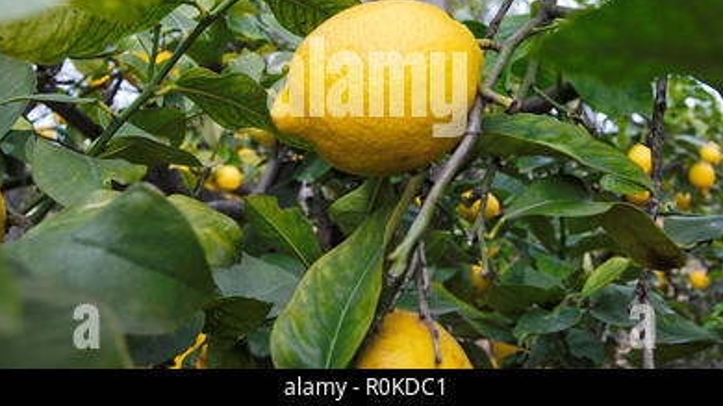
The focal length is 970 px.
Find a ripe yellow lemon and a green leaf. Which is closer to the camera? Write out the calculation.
Ripe yellow lemon: at (380, 88), depth ~ 39.0 cm
Green leaf: at (126, 260), depth ~ 33.5 cm
Compare the depths: 33.5 < 39.0
Closer: green leaf
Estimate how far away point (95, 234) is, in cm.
33.9
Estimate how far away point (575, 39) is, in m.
0.282
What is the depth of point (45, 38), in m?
0.428
